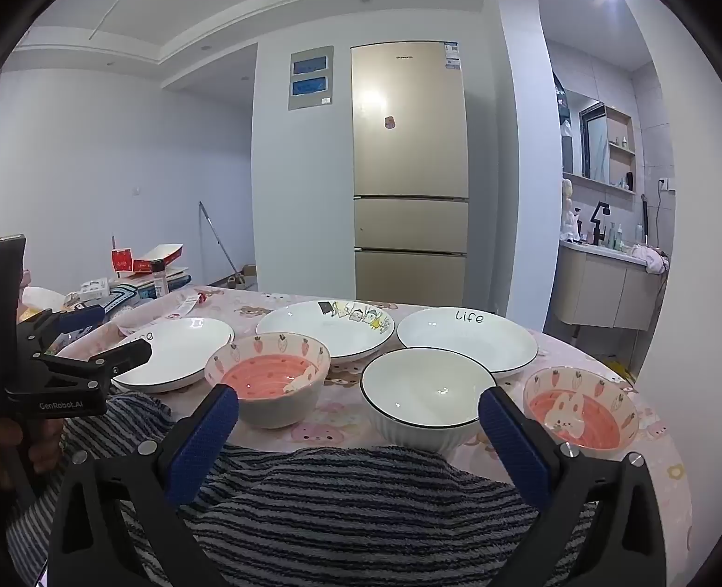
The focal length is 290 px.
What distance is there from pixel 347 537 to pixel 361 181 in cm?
129.0

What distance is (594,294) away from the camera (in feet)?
3.703

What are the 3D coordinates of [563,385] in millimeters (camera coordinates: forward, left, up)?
(225, -205, -90)

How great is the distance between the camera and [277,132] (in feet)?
5.691

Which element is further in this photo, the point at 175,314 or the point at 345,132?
the point at 345,132

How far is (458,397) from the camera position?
242 millimetres

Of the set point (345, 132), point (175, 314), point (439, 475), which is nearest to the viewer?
point (439, 475)

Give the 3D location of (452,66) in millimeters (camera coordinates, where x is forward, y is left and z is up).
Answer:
(948, -422, 1039)

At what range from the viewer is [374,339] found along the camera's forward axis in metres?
0.411

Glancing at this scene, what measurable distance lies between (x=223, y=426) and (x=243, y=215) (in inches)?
153.20

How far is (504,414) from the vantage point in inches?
3.19

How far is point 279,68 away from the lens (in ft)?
5.111

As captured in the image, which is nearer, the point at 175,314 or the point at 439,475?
the point at 439,475

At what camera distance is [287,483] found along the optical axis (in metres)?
0.139

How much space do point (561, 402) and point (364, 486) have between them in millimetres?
220

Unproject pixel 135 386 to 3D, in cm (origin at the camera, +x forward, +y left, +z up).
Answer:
(23.1, 25.0, -10.0)

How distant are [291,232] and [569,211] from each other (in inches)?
70.27

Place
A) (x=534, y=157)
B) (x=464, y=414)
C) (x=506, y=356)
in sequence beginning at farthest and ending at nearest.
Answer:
1. (x=534, y=157)
2. (x=506, y=356)
3. (x=464, y=414)

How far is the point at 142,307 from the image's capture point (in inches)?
18.22

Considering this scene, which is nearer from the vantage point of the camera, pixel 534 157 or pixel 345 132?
pixel 534 157

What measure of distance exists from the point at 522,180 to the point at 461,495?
1352 millimetres

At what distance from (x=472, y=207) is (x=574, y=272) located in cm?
73.6

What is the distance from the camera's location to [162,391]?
9.92 inches
